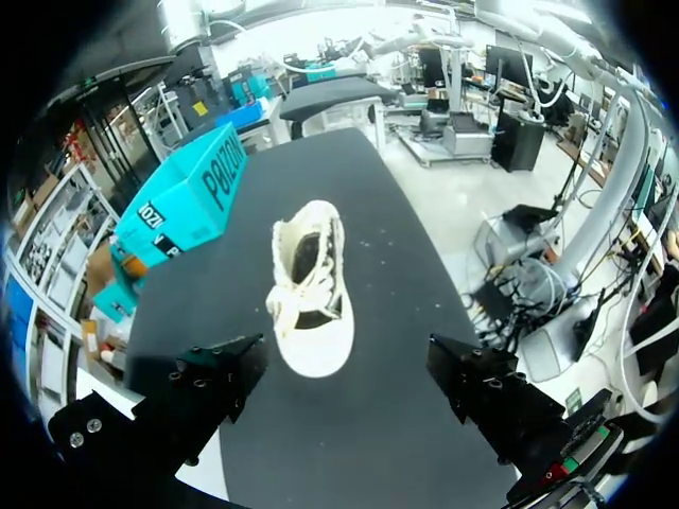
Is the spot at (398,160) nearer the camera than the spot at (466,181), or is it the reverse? The spot at (466,181)
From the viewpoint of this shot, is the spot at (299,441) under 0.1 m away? No
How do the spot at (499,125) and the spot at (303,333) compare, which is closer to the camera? The spot at (303,333)
